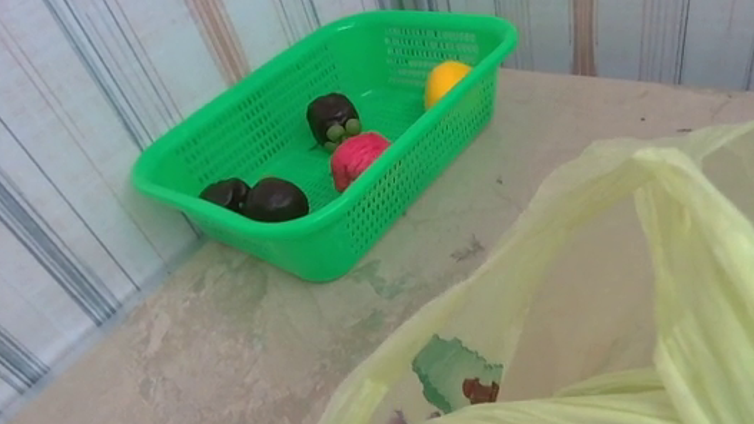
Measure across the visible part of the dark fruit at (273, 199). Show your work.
Real size ≈ 5.6 cm
Edge pixels: (246, 199), (306, 199)
Apparent size = 306 − 246 = 60 px
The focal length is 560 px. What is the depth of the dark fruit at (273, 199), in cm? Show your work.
Depth = focal length × real size ÷ apparent size = 560 × 5.6 ÷ 60 = 52.3 cm
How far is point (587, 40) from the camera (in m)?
0.701
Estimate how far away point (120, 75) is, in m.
0.520
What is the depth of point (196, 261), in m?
0.569
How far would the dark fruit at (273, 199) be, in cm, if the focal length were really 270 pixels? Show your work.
Depth = focal length × real size ÷ apparent size = 270 × 5.6 ÷ 60 = 25.2 cm
